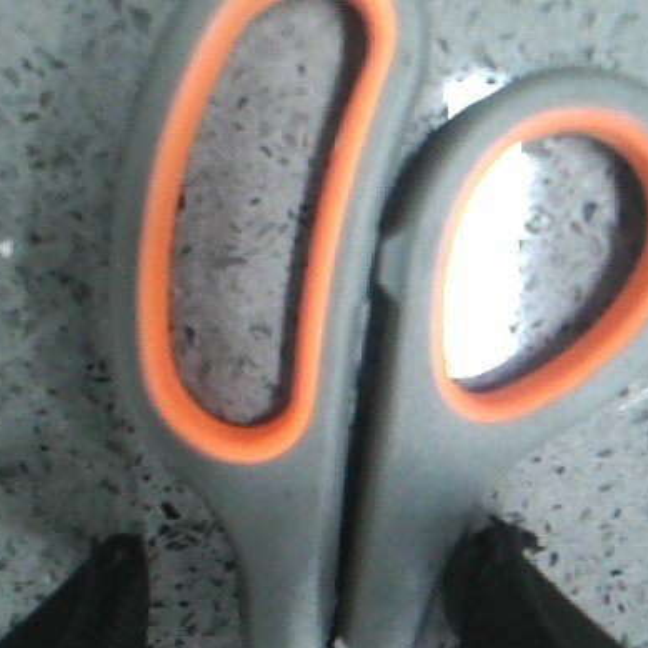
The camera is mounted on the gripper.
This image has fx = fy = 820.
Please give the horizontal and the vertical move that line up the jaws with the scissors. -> 0.6 centimeters to the right and 1.0 centimeters up, then it's aligned.
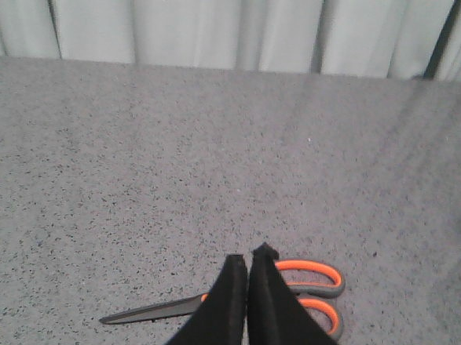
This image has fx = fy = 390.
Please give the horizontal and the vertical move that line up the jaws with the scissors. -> 5.7 centimeters to the right and 14.3 centimeters down, then it's aligned.
